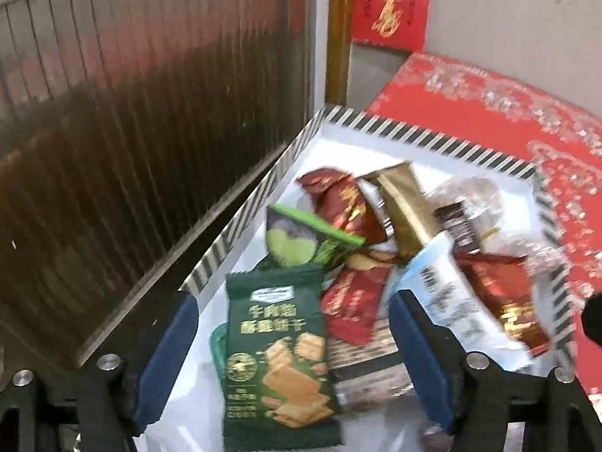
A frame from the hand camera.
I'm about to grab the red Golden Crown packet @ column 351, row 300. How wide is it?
3 cm

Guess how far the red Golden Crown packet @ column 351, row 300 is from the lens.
17 cm

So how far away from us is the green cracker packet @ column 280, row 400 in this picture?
13 cm

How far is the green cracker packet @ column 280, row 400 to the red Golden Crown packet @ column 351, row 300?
7 cm

